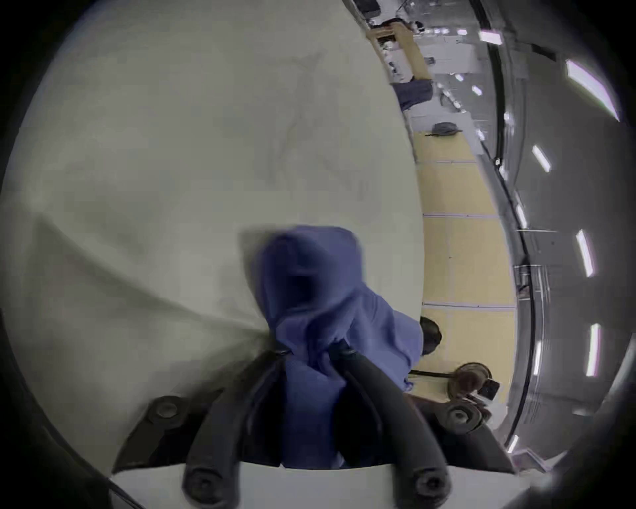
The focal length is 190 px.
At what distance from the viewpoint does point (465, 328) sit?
1216mm

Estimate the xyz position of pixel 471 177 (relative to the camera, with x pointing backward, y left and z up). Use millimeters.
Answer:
(-1747, -1960, 995)

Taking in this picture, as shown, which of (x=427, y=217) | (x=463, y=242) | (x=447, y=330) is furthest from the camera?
(x=427, y=217)

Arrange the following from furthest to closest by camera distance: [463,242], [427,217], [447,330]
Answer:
[427,217], [463,242], [447,330]

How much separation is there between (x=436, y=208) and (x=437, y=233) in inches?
13.66

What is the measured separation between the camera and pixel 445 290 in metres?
1.457

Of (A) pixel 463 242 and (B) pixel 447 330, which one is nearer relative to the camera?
(B) pixel 447 330

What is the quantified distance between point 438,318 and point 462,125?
3069mm

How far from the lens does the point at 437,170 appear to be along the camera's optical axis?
2059mm

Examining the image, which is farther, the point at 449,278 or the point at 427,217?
the point at 427,217

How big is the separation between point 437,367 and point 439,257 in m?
1.018

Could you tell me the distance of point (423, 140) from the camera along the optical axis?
2420 mm

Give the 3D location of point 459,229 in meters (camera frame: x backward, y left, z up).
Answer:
(-1.607, -1.475, 0.271)

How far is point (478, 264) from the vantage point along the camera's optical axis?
4.473ft

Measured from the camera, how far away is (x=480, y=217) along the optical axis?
1.520 meters

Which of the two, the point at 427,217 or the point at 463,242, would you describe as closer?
the point at 463,242

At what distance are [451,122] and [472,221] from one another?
2.076 m

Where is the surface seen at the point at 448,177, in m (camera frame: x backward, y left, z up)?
(-1.932, -1.685, 1.014)

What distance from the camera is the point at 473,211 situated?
1.591 m

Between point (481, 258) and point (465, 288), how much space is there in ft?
1.167

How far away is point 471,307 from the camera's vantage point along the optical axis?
1258 millimetres

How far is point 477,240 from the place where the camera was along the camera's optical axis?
145.3 centimetres

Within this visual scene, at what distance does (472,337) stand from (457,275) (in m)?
0.585
